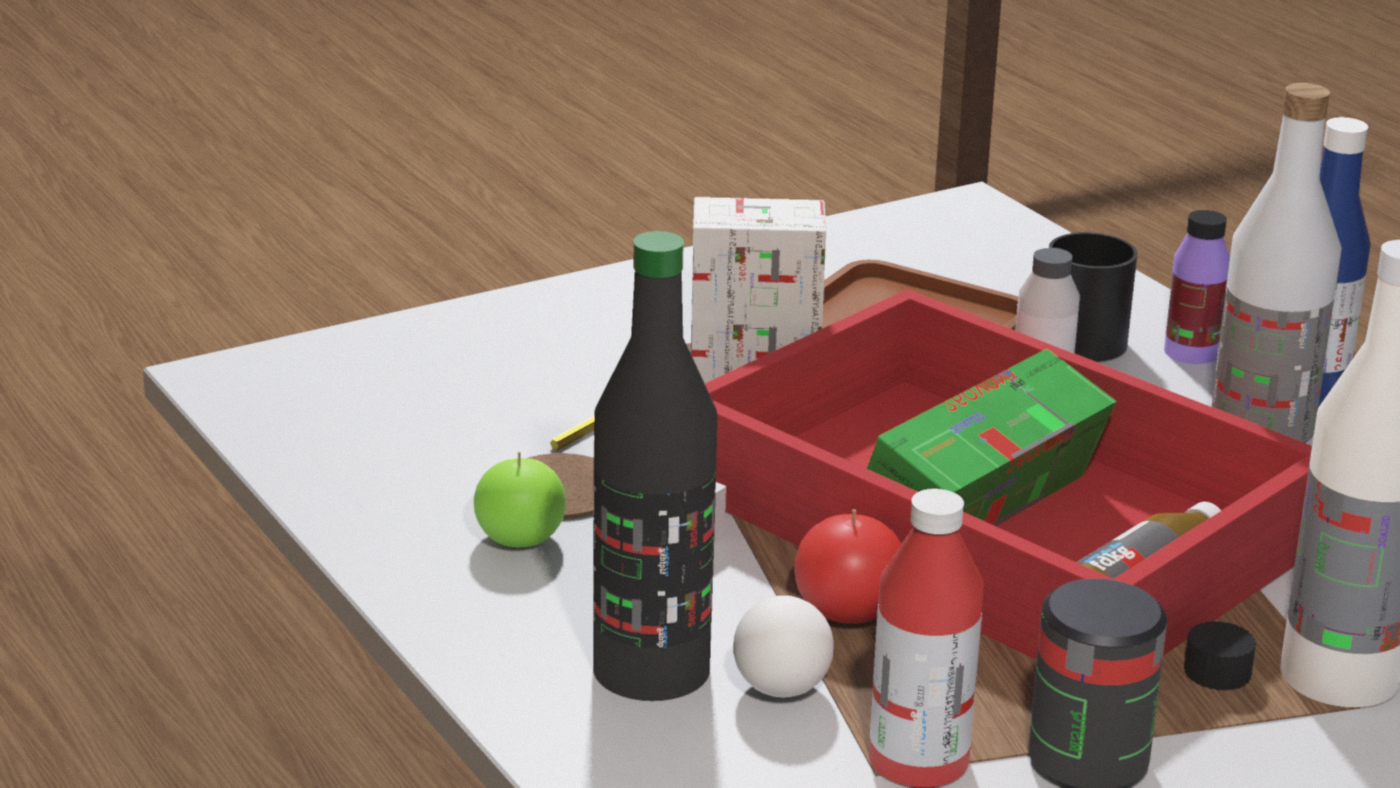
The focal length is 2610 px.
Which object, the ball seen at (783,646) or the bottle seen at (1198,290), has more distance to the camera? Seen from the camera, of the ball seen at (783,646) and the bottle seen at (1198,290) the further one is the bottle.
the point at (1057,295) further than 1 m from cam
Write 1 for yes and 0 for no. 1
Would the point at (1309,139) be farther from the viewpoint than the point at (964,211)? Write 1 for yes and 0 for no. 0
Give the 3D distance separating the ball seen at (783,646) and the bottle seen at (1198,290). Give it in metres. A string stretched from the ball seen at (783,646) to the bottle seen at (1198,290) would measure 0.61 m.
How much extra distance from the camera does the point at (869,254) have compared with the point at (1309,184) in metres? Relative to the camera, the point at (869,254) is deeper than the point at (1309,184) by 0.46 m.
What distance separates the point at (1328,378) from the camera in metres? The depth at the point at (1328,378) is 2.00 m.
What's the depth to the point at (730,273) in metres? Judging by eye, the point at (730,273) is 1.95 m from the camera.
